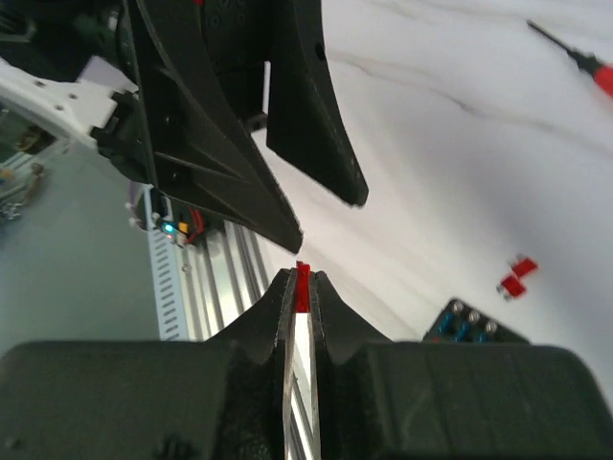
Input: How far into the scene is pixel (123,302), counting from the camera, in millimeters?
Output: 503
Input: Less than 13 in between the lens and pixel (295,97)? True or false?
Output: true
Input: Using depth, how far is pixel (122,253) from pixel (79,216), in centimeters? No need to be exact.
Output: 15
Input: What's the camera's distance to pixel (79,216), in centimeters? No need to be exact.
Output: 62
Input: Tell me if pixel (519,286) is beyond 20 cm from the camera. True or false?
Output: true
